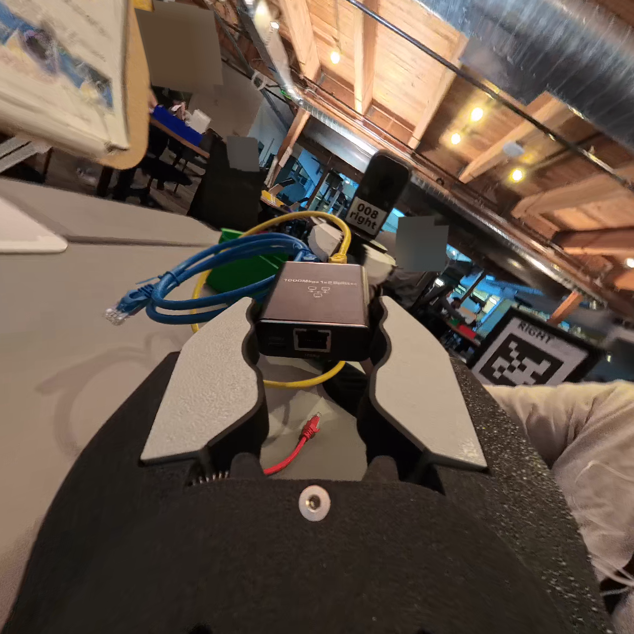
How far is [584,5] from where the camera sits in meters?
1.607

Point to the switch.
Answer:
(317,298)

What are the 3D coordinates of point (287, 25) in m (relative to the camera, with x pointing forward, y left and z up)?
(4.457, 0.501, 4.883)

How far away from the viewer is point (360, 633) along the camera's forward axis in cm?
3.6

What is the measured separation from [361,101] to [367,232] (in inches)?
230.99

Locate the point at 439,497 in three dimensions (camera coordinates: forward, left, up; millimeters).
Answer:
(51, -23, -34)

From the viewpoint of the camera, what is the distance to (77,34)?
0.251 m

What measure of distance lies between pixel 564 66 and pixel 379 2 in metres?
2.572

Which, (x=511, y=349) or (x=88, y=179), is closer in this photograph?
(x=511, y=349)

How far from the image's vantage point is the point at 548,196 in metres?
4.296

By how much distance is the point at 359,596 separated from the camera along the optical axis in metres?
0.039

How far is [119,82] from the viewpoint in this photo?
0.299 metres

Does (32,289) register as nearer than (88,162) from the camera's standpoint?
Yes

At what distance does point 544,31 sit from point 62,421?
2938mm

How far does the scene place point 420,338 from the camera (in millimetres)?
98

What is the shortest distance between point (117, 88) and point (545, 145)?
5.037 meters

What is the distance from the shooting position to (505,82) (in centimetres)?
212.2

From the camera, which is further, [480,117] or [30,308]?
[480,117]
